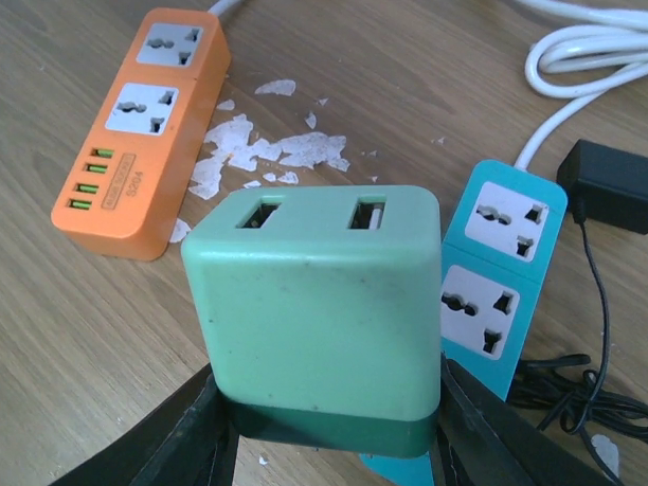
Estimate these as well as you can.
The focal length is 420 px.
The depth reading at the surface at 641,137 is 25.0 centimetres.
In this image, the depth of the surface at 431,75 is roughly 27.4 centimetres.
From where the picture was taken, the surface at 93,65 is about 28.8 centimetres away.
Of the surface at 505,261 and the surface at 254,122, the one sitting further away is the surface at 254,122.
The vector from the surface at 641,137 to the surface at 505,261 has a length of 14.6 centimetres.
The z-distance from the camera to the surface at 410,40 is 28.7 centimetres.
